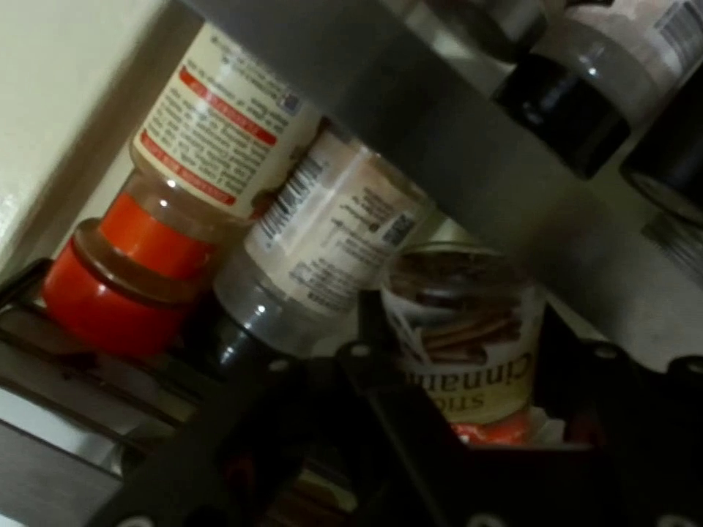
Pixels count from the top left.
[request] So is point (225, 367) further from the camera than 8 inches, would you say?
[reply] No
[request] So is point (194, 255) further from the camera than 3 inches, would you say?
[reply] Yes
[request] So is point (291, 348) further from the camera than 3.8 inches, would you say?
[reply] Yes
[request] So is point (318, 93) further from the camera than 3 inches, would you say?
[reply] Yes
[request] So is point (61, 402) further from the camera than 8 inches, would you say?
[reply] No
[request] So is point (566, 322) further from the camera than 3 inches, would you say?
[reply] Yes
